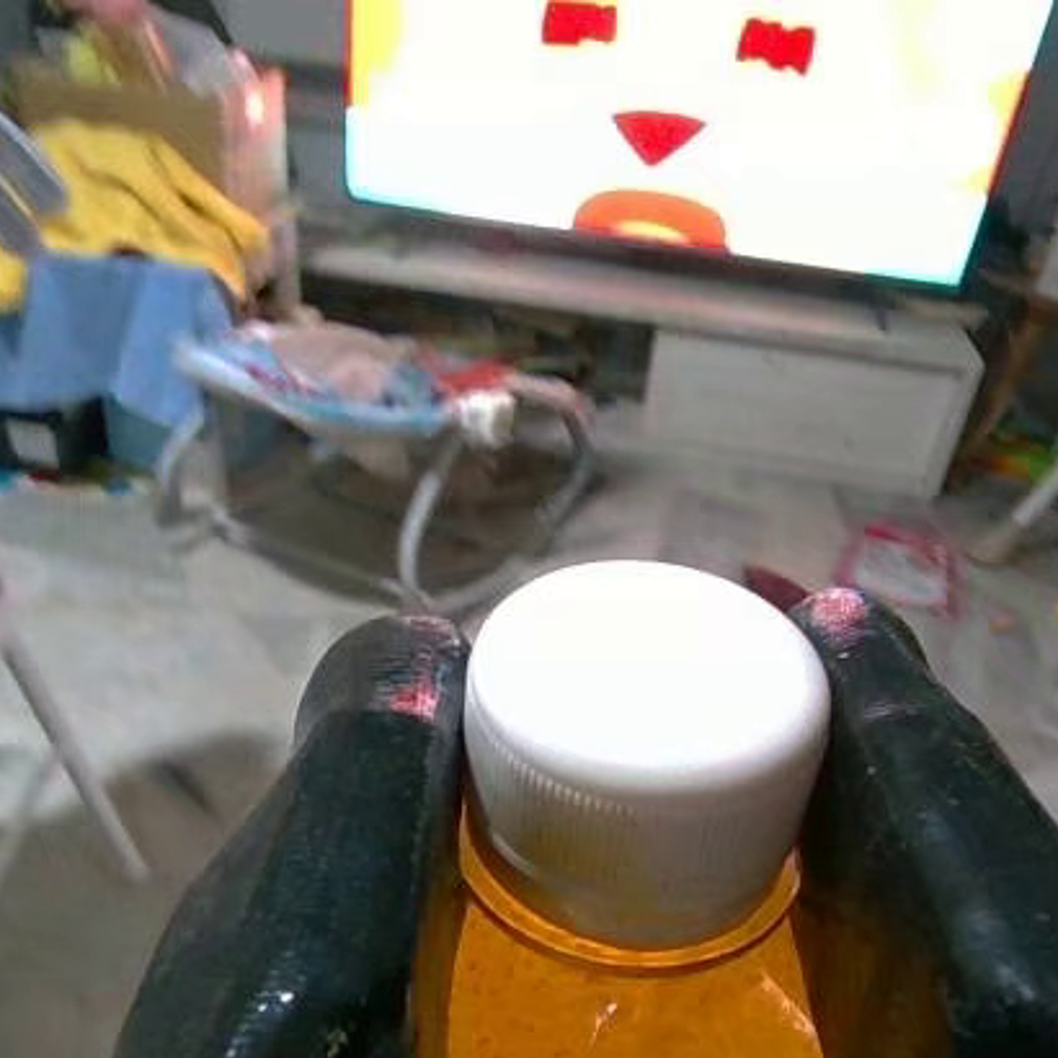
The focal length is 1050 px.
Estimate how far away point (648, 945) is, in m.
0.08
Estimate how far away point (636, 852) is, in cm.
6.9
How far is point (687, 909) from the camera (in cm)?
7.5
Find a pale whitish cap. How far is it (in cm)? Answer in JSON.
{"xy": [646, 703], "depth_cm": 7.2}
